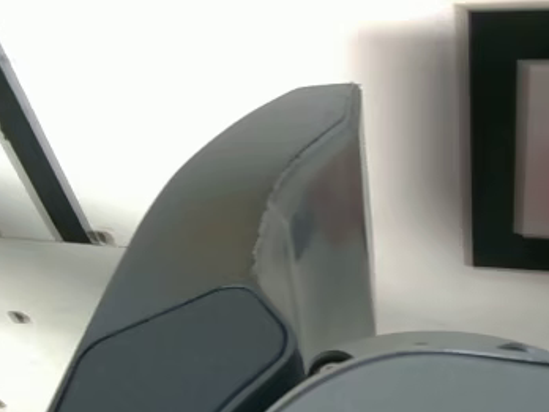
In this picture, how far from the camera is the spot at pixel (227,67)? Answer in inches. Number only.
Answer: 8.3
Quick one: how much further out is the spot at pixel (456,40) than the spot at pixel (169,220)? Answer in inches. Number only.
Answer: 3.3
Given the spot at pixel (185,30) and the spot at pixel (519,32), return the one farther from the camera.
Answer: spot at pixel (185,30)
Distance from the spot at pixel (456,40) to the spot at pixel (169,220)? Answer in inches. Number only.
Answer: 4.8
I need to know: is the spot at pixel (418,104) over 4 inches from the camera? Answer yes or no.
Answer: yes
